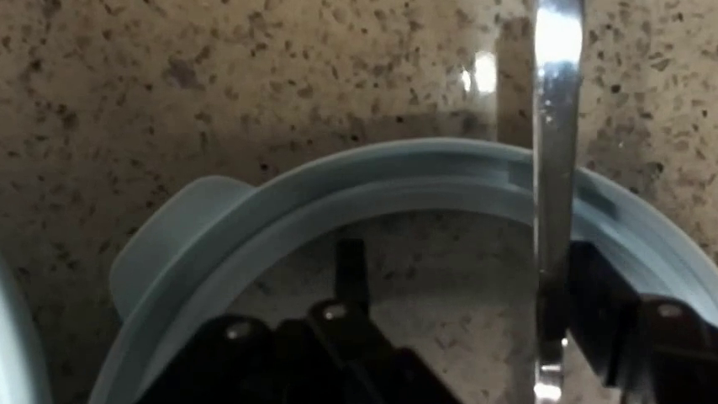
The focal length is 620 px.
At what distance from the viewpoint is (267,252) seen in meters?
0.160

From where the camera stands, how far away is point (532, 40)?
0.595 feet

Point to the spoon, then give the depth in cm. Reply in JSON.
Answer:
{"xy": [558, 86], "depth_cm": 15.8}

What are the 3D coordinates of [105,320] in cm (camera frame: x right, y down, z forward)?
(-6.8, 3.2, 16.5)

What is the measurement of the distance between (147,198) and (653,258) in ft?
0.450

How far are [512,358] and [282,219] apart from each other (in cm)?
7.5

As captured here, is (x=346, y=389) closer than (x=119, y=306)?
Yes

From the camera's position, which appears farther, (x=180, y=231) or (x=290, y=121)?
(x=290, y=121)

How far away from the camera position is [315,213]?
0.162 metres

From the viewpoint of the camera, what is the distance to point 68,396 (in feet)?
0.531

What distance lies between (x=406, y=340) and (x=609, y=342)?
5.4 centimetres

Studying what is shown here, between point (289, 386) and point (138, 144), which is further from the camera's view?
point (138, 144)

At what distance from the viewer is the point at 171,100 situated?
17.3 cm

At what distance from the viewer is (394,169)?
0.164 meters

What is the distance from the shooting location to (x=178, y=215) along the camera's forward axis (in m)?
0.154

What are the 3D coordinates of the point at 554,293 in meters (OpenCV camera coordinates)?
(0.050, 0.024, 0.158)

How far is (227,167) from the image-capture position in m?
0.172

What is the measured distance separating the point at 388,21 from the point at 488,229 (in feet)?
0.218

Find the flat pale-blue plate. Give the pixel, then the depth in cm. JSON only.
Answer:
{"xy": [355, 174], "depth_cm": 16.3}
